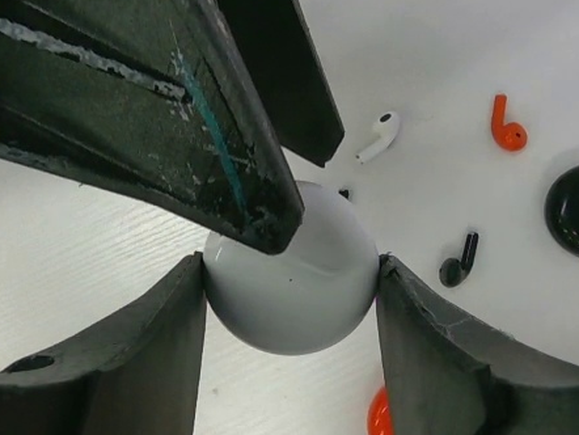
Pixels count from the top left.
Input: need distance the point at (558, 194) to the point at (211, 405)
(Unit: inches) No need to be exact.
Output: It's about 8in.
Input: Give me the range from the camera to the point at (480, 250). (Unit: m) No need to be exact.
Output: Roughly 0.27m from the viewpoint.
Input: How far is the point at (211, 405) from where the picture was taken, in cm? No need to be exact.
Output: It's 28cm away.
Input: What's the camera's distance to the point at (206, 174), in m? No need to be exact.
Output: Looks like 0.10m.
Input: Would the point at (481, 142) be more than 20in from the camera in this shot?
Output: Nope
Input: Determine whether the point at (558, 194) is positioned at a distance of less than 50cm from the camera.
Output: Yep
